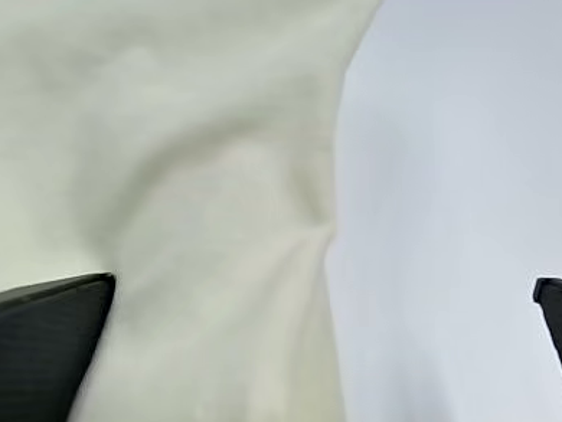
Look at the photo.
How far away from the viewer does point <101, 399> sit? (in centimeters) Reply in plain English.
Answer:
That's 8.0 centimeters.
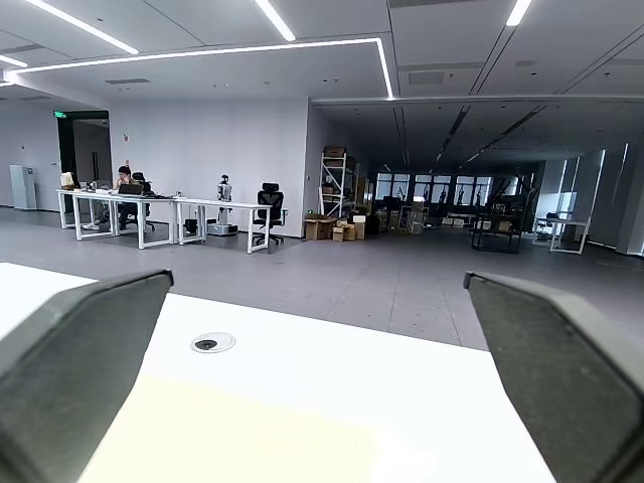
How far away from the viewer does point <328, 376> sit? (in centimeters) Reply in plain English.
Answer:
That's 36.4 centimeters.
